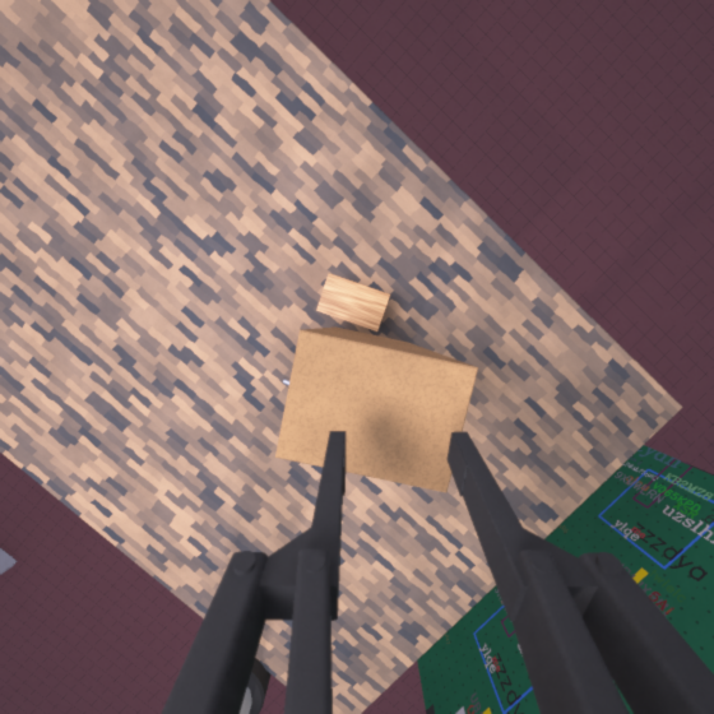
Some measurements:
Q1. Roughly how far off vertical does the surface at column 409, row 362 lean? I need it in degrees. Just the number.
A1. 89

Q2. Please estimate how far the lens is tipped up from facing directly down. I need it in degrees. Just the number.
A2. 6

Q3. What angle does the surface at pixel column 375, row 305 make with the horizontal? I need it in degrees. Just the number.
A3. 0

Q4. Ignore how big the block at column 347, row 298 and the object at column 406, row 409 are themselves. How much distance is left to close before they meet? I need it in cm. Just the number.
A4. 0.5

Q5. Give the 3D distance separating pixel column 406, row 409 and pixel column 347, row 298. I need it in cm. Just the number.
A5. 18.3

